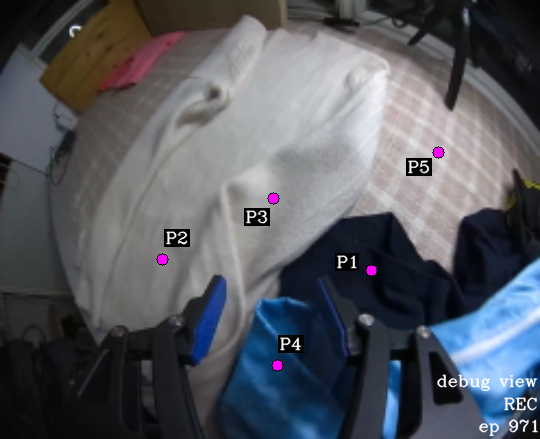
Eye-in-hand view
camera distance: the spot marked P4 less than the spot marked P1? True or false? true
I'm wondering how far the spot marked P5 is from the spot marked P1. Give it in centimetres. 15.4 centimetres
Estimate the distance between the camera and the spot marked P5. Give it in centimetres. 15.9 centimetres
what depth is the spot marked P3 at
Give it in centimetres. 17.0 centimetres
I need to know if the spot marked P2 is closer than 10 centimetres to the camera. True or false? false
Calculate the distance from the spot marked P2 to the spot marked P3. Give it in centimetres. 12.9 centimetres
